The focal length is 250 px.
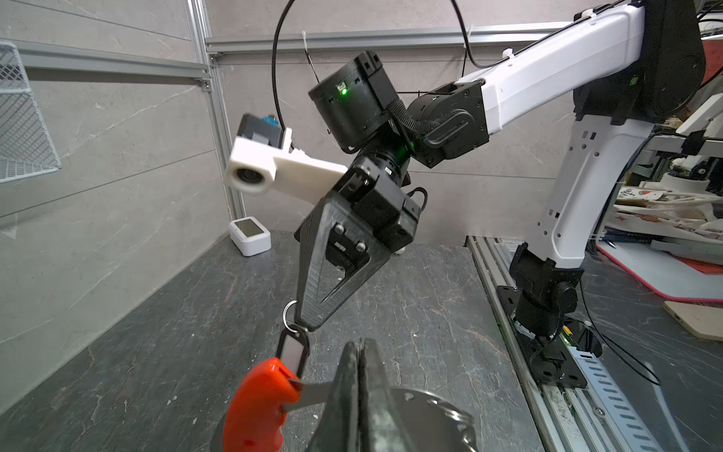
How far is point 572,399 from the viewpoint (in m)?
0.352

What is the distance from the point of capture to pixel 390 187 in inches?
7.40

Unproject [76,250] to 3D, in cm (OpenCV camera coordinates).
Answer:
(-48.7, 5.9, 43.2)

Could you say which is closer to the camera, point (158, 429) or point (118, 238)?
point (158, 429)

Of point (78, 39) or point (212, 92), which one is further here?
point (212, 92)

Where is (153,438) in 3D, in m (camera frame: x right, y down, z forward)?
(-0.260, 0.262, 0.316)

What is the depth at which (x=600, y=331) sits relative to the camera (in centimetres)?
45.1

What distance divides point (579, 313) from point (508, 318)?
0.481ft

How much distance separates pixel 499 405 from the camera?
13.68 inches

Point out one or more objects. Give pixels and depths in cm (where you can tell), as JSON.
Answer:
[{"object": "small silver ring", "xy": [289, 313]}, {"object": "keys", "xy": [291, 352], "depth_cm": 14.7}]

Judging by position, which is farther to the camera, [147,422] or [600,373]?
[600,373]

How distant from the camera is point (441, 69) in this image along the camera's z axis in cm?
60.7

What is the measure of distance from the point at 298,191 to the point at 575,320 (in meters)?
0.558

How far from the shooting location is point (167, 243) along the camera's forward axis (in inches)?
23.47

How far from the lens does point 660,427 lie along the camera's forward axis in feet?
1.062

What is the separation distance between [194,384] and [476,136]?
49.0 cm

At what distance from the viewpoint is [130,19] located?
0.490 m

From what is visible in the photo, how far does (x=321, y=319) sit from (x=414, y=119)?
188 millimetres
